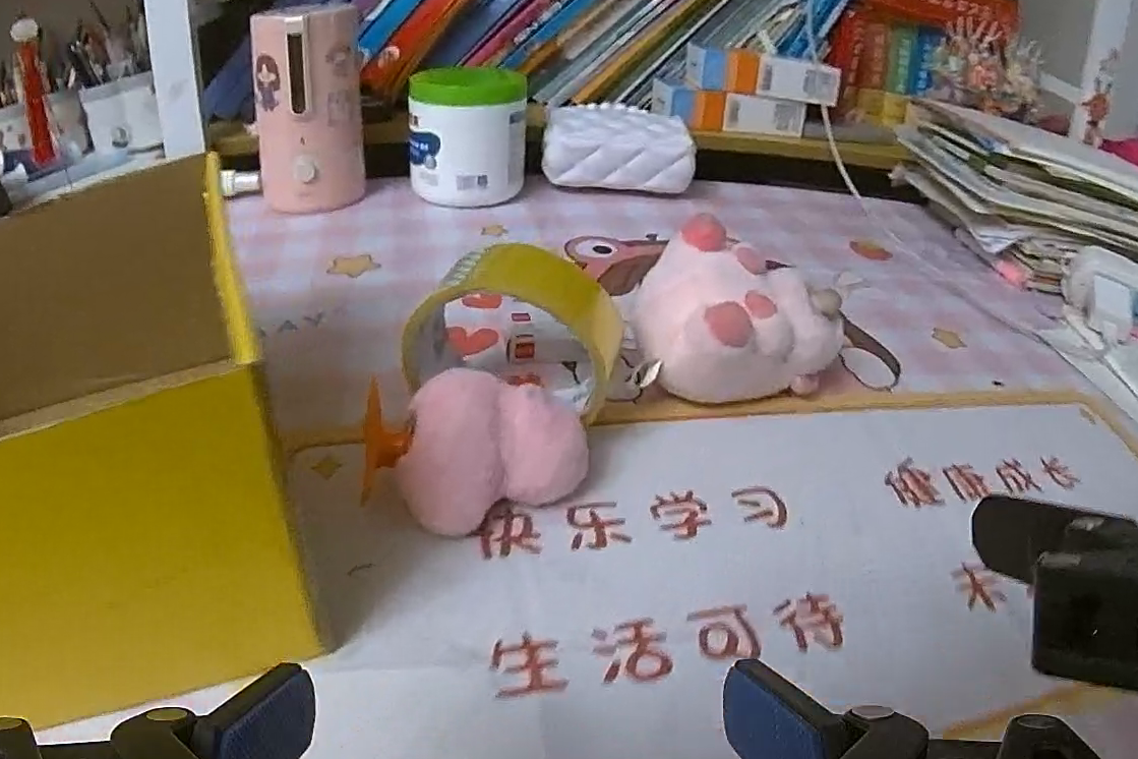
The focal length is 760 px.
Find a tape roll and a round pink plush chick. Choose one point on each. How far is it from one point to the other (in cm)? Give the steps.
Tape roll: at (517, 272), depth ≈ 29.6 cm
Round pink plush chick: at (488, 442), depth ≈ 28.0 cm
Offset in the image plane ≈ 7.0 cm
Depth offset = 29.6 − 28.0 = 1.6 cm
Distance = √(offset in the image plane² + depth offset²) = √(7.0² + 1.6²) = 7.2 cm
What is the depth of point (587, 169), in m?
0.563
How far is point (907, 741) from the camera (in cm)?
8.8
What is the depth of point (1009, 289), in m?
0.522
